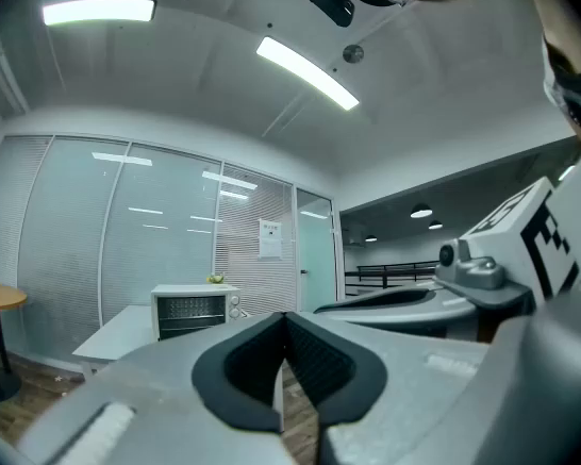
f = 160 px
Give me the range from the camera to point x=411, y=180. 1.81 meters
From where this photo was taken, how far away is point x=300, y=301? 2.06 meters
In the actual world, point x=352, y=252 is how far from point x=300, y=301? 3.25 meters
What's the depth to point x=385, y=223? 4.18 meters
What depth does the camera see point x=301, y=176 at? 2.46 meters
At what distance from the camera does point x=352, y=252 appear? 4.77 meters
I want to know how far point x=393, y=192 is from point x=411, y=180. 0.30 meters
